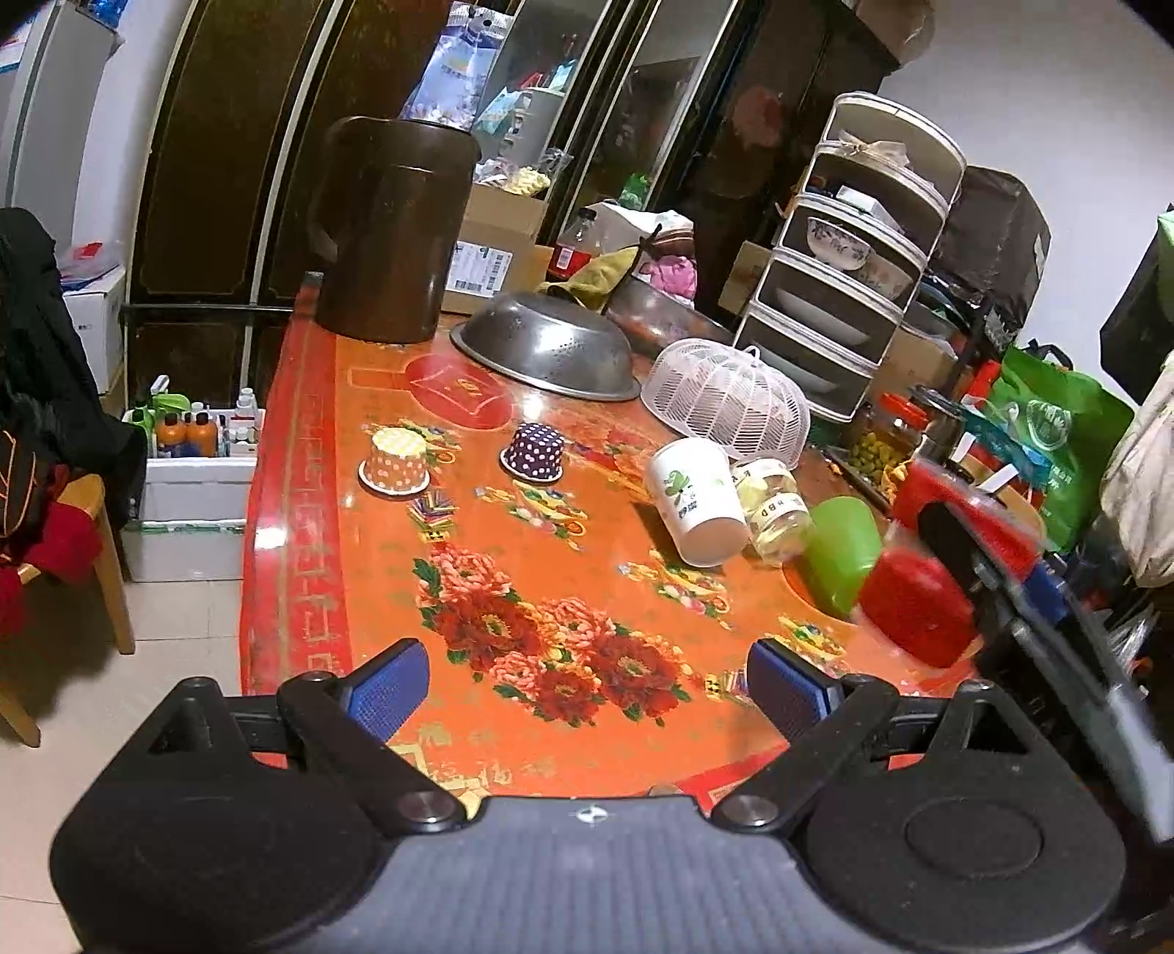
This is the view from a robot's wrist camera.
For the green cup at 841,555 to be kept by the crop, which half of the frame should be trimmed off, left or right?
Options: left | right
Answer: left
Trading the positions of the steel colander and the green cup at 841,555, which of them, the steel colander or the green cup at 841,555, moves to the left?
Options: the green cup | the steel colander
Answer: the green cup
If I'm facing the camera, should I look to my right or left of the brown jug to find the white paper cup at 694,492?
Options: left | right
Answer: left
With a barrier placed midway between the brown jug and the white paper cup at 694,492, which side of it in the image, left or right, would the arm reach to grab the brown jug?
Options: right | left
Answer: left
Moving your eyes downward from the top of the picture, which do you hit first: the brown jug or the green cup at 841,555?
Options: the green cup | the brown jug
Answer: the brown jug
